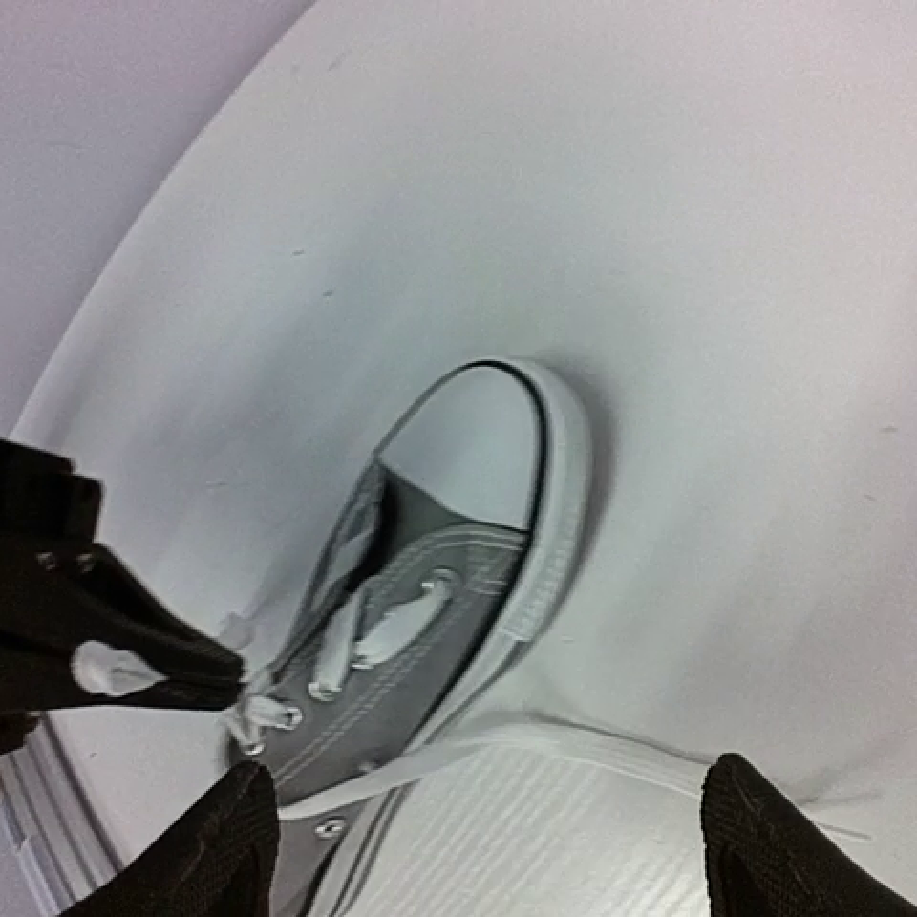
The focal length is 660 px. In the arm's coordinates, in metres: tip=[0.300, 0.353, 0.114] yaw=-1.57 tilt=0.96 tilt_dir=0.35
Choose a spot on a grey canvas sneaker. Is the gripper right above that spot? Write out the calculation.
Grey canvas sneaker: at (442, 574)
Where the gripper would land: (663, 753)
Gap right in the picture ≈ -0.053 m
Gap up in the picture ≈ 0.056 m
Picture right, in the arm's axes = (cos(yaw), sin(yaw)) = (cos(-1.57), sin(-1.57)) = (0.001, -1.000)
Picture up, in the arm's axes = (-sin(yaw), cos(yaw)) = (1.000, 0.001)
Move = gap right * picture right + gap up * picture up = -0.053 * (0.001, -1.000) + 0.056 * (1.000, 0.001) = (0.056, 0.053) m
Goal = tip + move = (0.300, 0.353) + (0.056, 0.053) = (0.356, 0.406) m
Length of the move = sqrt(0.056^2 + 0.053^2) = 0.077 m
Lined up (within 0.02 m)? 0.077 >= 0.02, so no
